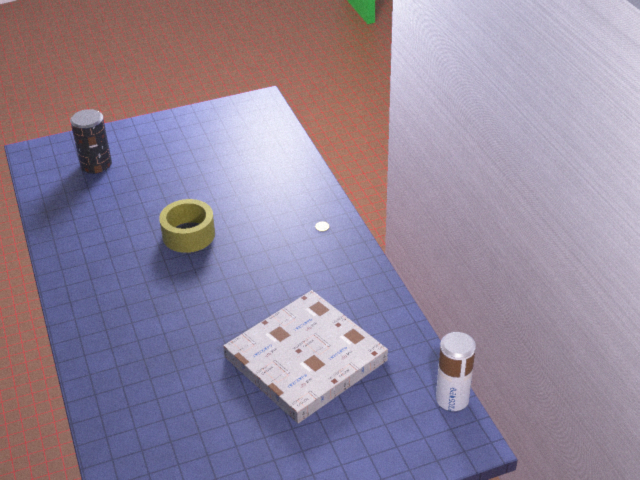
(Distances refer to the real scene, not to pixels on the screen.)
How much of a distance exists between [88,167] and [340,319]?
0.69 meters

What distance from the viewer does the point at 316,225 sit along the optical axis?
6.272 ft

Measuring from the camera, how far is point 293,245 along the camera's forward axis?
73.69 inches

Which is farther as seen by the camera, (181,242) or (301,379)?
(181,242)

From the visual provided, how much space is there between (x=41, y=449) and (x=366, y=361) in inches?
48.29

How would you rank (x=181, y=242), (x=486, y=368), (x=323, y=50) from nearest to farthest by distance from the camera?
(x=181, y=242), (x=486, y=368), (x=323, y=50)

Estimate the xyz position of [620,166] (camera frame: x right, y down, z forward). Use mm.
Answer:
(479, -117, 1569)

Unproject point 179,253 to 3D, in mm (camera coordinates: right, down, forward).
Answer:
(-265, 26, 1861)

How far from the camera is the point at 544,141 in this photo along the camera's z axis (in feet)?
5.84

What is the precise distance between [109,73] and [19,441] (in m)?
1.77

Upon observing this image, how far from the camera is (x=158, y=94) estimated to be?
3728mm

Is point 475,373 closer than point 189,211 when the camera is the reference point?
No

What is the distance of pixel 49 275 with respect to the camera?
182.2 centimetres

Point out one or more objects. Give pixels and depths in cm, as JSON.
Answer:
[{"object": "can", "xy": [455, 371], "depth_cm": 149.7}]

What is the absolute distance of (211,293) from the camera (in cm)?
177.8

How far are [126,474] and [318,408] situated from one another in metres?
0.31

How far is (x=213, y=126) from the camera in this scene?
7.141ft

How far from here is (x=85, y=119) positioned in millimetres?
1990
